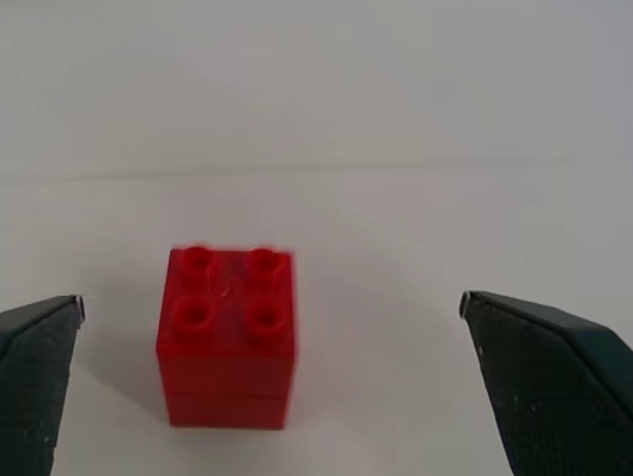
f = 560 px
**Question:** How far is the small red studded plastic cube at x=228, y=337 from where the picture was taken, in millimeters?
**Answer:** ~128 millimeters

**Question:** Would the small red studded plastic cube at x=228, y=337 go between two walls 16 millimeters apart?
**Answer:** no

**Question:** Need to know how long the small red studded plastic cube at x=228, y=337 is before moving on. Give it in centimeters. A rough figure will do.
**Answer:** ~5 centimeters

